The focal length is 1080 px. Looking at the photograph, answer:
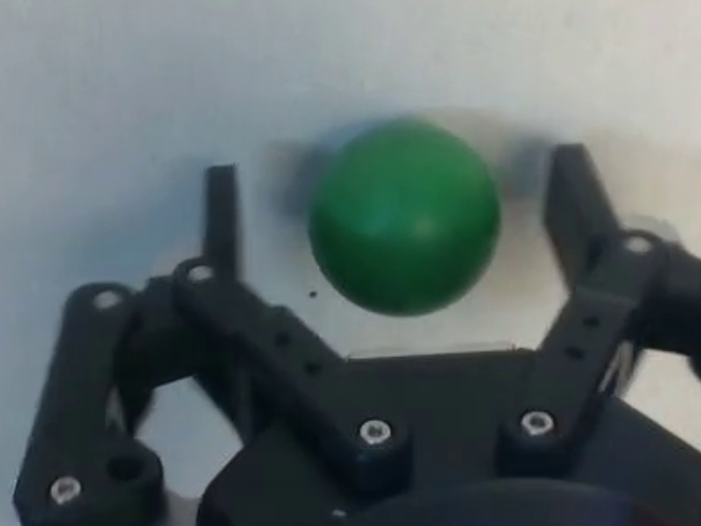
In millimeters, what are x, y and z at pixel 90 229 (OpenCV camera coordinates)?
(-69, -9, 286)

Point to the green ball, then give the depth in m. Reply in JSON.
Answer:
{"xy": [404, 216], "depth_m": 0.233}

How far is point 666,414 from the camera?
32.1 cm

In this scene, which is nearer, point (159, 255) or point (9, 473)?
point (159, 255)

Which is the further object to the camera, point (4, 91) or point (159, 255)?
point (159, 255)

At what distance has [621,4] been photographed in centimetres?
24.2

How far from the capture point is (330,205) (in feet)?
0.791

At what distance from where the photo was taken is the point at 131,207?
281 millimetres

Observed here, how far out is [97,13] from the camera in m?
0.247

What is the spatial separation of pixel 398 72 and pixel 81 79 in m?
0.075

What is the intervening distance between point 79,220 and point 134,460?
14.4 centimetres

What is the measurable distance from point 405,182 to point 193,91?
2.34 inches

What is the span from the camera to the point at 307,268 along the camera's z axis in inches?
11.47

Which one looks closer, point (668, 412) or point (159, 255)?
point (159, 255)

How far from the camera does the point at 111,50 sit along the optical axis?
0.252 m

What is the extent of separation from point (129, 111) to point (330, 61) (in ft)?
0.166

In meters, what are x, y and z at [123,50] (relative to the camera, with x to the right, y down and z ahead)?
(-0.052, -0.049, 0.252)

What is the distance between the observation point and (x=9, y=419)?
0.336 meters
